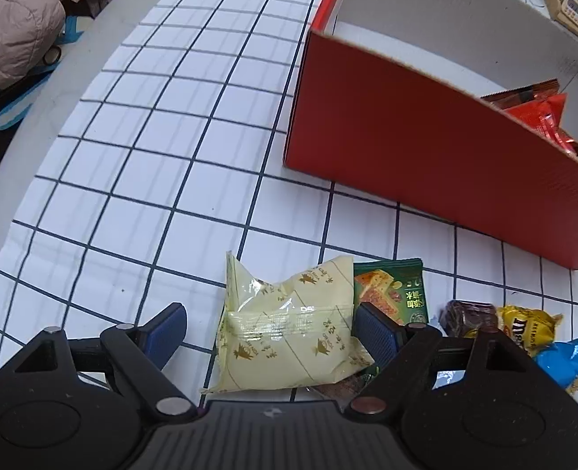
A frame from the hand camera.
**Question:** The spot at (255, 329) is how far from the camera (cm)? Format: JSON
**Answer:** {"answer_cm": 13.1}

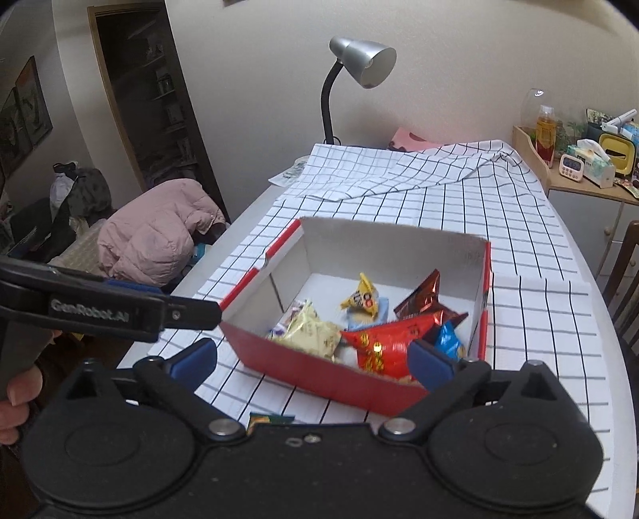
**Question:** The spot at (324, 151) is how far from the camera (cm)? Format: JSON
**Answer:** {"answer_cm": 86.7}

